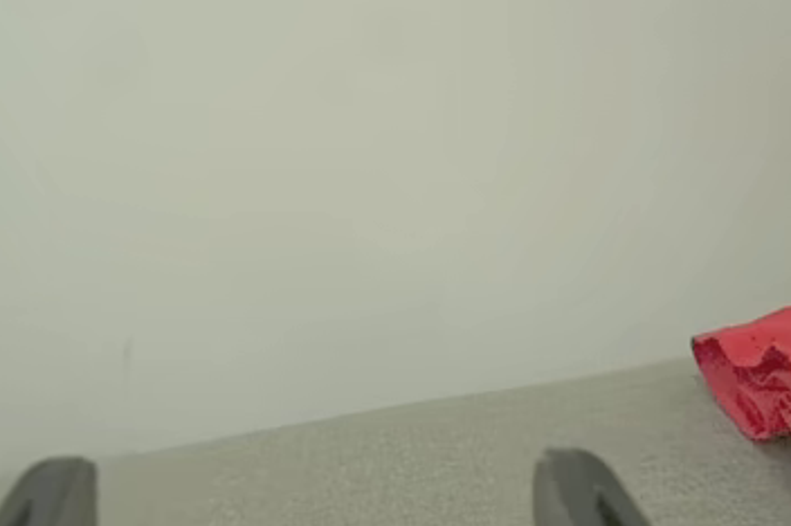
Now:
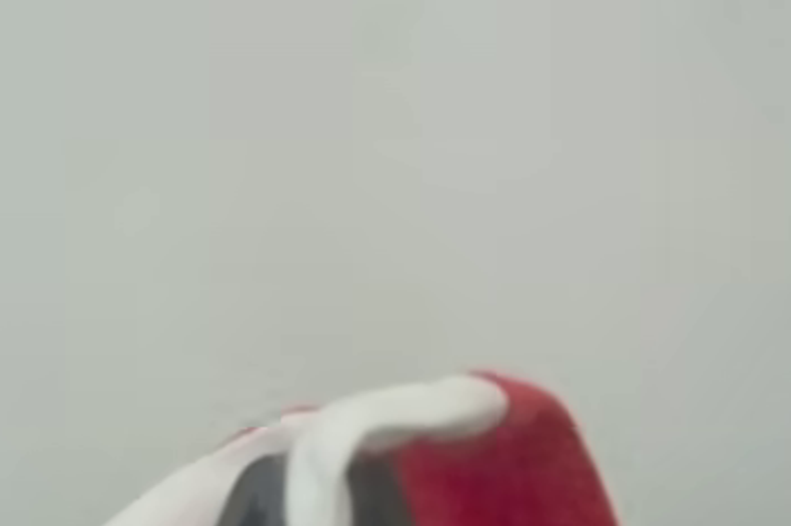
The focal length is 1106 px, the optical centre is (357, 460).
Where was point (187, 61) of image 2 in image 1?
out of view
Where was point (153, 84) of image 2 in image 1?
out of view
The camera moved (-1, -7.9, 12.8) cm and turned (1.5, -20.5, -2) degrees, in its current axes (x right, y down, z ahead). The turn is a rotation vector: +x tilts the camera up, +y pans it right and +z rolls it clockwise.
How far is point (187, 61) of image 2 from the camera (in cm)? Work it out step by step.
Match in image 1: out of view, so can't triangulate
Estimated depth: about 52.8 cm
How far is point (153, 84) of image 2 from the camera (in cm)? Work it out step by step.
Match in image 1: out of view, so can't triangulate
Estimated depth: about 53.7 cm
